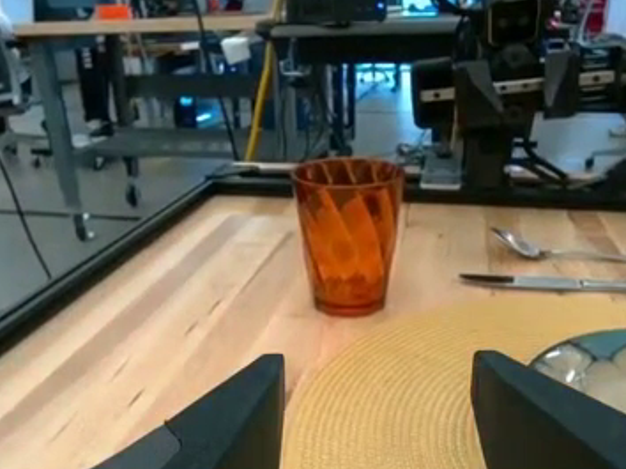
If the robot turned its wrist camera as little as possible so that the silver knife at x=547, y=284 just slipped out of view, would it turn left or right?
left
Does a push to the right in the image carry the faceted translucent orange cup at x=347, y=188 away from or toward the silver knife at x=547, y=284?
toward
